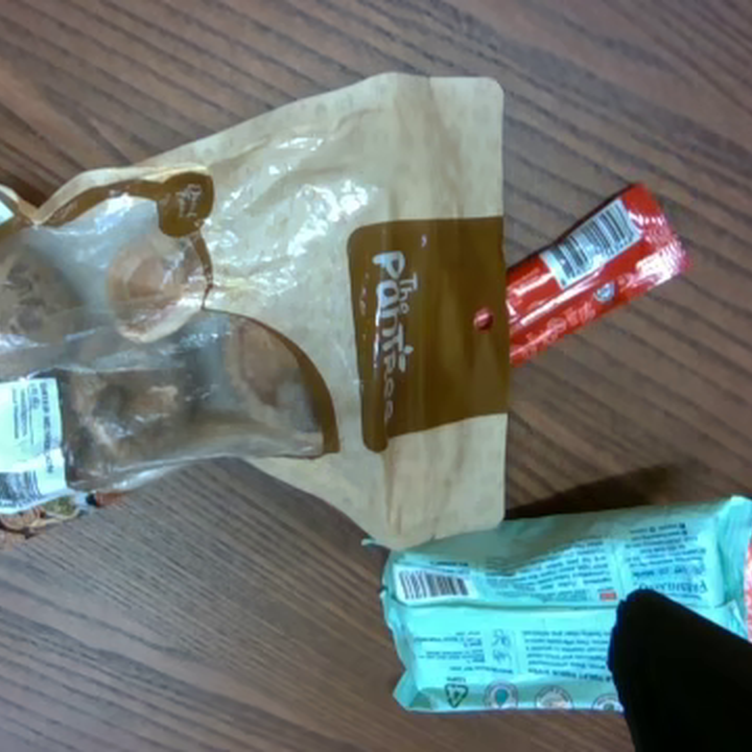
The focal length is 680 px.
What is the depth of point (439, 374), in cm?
22.5
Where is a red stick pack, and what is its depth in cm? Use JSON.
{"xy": [619, 253], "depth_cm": 23.0}
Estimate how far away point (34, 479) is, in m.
0.235
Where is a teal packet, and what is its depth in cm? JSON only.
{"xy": [502, 596], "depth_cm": 24.0}
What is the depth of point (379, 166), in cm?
20.3
